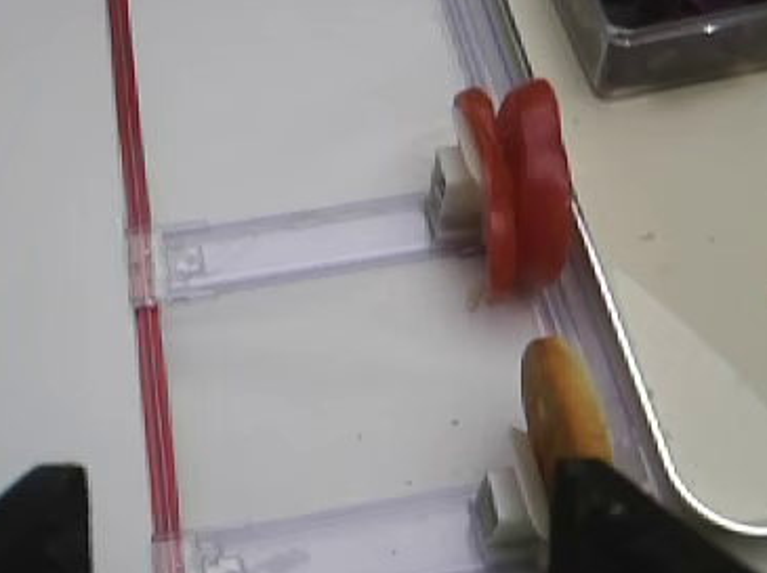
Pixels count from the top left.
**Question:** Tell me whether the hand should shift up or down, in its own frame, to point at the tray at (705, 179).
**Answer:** Down

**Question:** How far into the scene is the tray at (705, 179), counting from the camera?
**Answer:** 45.2 centimetres

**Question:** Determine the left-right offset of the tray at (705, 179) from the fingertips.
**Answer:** Right by 17.4 centimetres

